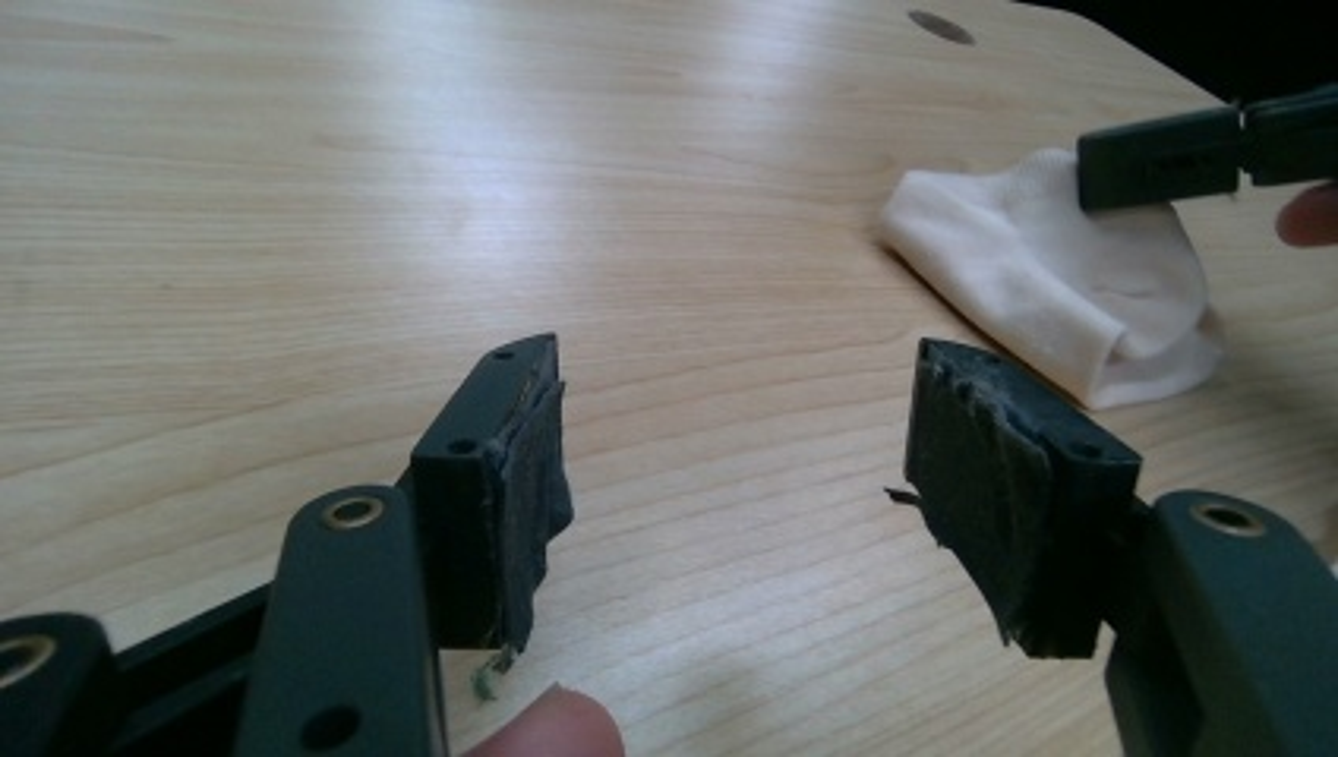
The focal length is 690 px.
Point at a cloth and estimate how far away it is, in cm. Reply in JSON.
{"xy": [1080, 285], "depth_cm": 21.5}
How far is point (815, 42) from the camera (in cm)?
35.8
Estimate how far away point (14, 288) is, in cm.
13.1
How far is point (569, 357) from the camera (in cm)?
15.9
